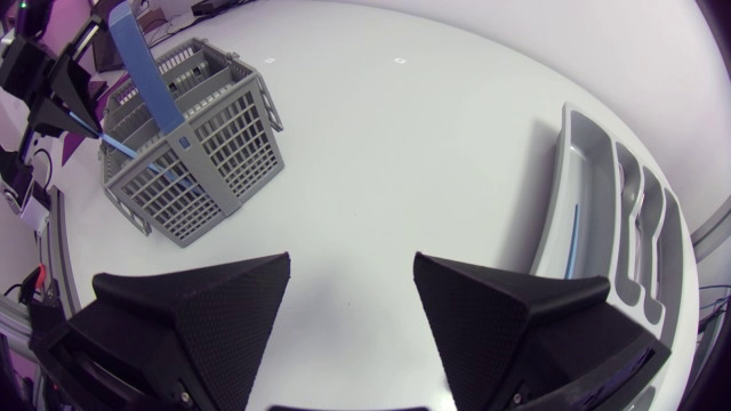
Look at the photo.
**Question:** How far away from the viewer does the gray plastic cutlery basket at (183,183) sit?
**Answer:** Around 17.4 cm

